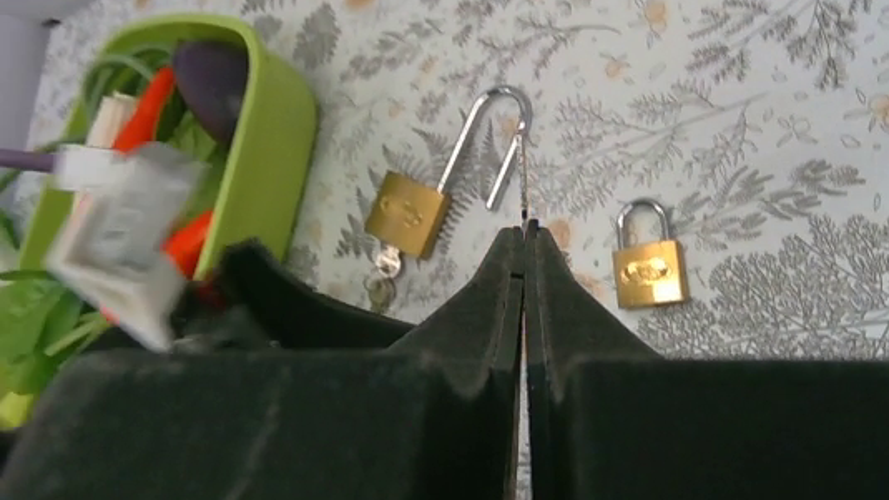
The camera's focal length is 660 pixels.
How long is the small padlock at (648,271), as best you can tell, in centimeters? Roughly 6.0cm.
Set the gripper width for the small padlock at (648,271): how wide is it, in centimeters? Roughly 3.5cm.
